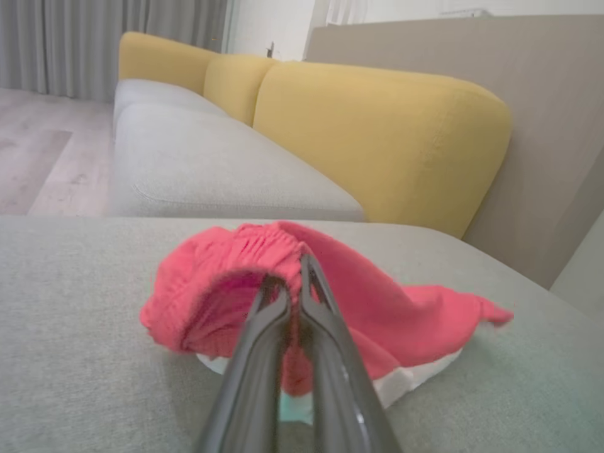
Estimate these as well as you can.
Q: How much depth separates the spot at (232, 76) from the spot at (110, 24)?
A: About 0.93 meters
Q: Could you estimate how far the spot at (80, 99) is from the camera?
A: About 2.87 meters
Q: Is the gap between the camera and the spot at (55, 173) smaller than 3 meters?
A: Yes
Q: How far are the spot at (26, 156) and the spot at (55, 173) from each other?
A: About 0.26 meters
Q: As seen in the photo, which lies farther from the camera: the spot at (279, 136) or the spot at (560, 109)?
A: The spot at (279, 136)
Q: Taking 2.1 meters as the threshold, is the spot at (26, 156) beyond it from the camera?
A: No
